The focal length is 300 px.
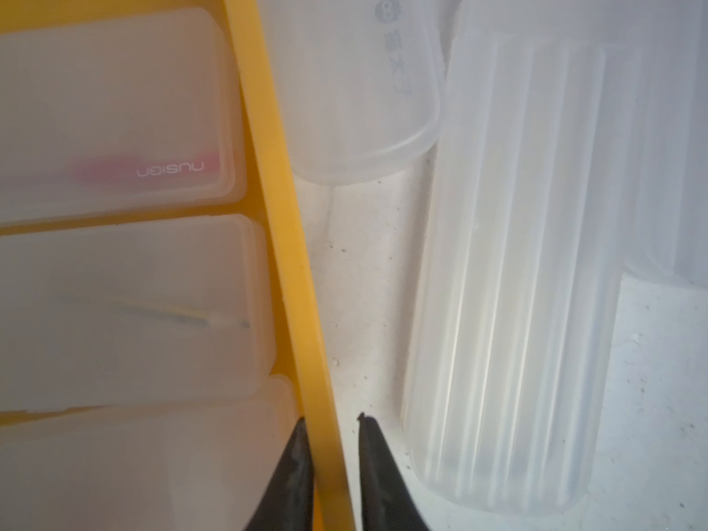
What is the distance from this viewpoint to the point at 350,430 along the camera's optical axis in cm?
14.6

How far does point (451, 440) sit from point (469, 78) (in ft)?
0.517

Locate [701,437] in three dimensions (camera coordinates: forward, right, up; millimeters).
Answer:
(143, 156, -72)

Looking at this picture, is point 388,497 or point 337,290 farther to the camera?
point 337,290

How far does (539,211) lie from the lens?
14.1 cm

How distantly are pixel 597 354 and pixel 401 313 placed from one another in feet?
0.296

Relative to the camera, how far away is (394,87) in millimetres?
140

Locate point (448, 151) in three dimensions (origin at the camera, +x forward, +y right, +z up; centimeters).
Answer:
(14.0, 4.3, 4.9)

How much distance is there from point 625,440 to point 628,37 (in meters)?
0.169

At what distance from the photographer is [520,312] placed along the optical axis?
0.469 feet

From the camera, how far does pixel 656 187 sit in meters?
0.139

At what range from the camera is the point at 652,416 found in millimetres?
143

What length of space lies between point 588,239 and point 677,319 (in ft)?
0.170

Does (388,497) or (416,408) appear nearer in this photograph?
(388,497)

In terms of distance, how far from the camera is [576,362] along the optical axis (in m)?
0.143

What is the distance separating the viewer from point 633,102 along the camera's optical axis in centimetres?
13.8

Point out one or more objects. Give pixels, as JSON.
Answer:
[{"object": "yellow storage box", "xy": [278, 207]}]
